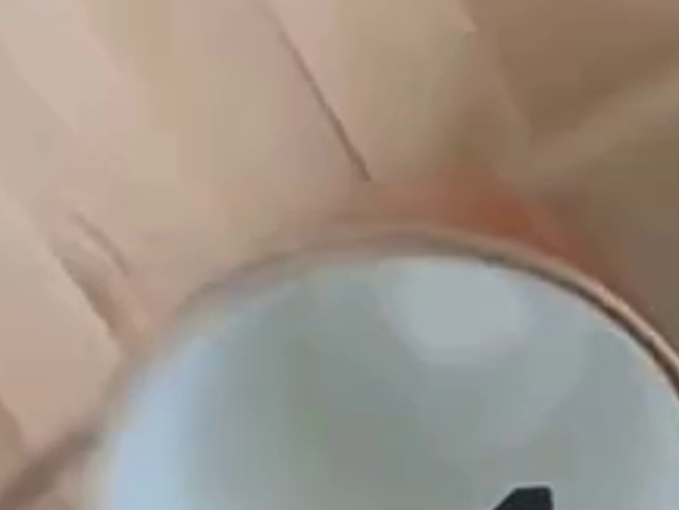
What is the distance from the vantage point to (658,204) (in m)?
0.243

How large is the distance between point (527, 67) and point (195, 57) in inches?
3.58

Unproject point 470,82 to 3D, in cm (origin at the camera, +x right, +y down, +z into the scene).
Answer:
(3.7, -4.8, 28.7)

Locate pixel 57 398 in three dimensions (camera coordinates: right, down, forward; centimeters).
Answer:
(-8.3, 4.5, 33.3)

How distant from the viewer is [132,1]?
299 millimetres

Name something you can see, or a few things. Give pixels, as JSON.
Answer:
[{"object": "cream mug", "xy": [398, 486]}]

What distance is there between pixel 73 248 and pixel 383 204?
0.299 ft

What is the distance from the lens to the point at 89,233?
0.318 meters

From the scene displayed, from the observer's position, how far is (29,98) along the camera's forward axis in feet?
1.021

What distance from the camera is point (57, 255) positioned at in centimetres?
32.1

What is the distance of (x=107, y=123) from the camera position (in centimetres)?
30.9

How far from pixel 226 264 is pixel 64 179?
5.0 centimetres

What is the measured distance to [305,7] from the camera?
29.1cm

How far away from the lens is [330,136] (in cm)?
29.8
